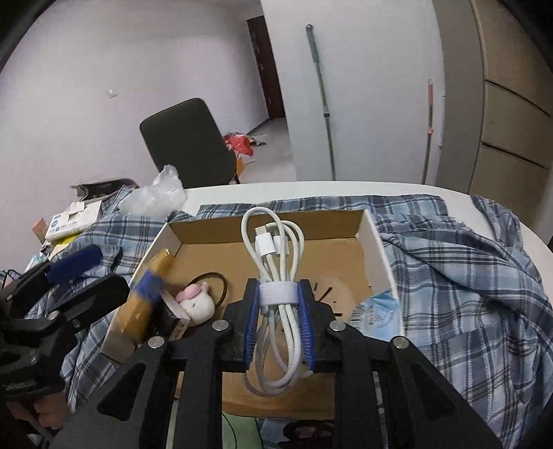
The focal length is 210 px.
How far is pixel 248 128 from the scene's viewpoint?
10.216ft

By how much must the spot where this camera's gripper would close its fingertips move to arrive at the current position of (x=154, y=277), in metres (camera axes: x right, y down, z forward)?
(-0.104, 0.003, 0.027)

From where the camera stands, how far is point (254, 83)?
306.0cm

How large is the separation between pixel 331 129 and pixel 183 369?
128.3 centimetres

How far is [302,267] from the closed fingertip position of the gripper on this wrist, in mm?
88

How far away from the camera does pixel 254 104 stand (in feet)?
10.452

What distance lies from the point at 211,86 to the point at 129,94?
1.242 metres

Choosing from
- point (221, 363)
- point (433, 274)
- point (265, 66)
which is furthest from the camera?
point (265, 66)

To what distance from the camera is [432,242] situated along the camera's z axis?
17.6 centimetres

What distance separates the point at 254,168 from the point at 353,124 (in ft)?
4.442

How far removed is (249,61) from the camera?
2.770 meters

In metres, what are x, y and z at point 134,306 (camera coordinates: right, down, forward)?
(-0.114, 0.061, 0.136)

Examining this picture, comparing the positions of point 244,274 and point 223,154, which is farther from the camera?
point 223,154

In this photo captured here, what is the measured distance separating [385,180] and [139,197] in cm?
130.7

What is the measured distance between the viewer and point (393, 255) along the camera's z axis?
20.2 centimetres

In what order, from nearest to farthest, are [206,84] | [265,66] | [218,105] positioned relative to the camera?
[206,84], [218,105], [265,66]

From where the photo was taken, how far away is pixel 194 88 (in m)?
1.905

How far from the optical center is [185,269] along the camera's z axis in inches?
9.34

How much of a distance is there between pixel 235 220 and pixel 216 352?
0.180 metres

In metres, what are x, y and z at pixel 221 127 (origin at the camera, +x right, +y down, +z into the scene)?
(-0.721, -1.365, 2.502)

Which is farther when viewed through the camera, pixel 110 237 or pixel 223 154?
pixel 223 154

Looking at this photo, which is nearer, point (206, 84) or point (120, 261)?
point (120, 261)

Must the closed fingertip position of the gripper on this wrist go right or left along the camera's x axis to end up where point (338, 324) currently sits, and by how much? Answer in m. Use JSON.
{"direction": "right", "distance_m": 0.025}

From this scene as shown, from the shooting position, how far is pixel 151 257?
215 mm

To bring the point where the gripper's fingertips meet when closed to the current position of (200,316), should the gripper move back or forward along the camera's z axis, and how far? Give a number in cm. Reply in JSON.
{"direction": "forward", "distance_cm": 3.8}

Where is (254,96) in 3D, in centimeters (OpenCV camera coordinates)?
(-36.0, -232.7, 313.1)

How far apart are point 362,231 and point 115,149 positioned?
184.1 cm
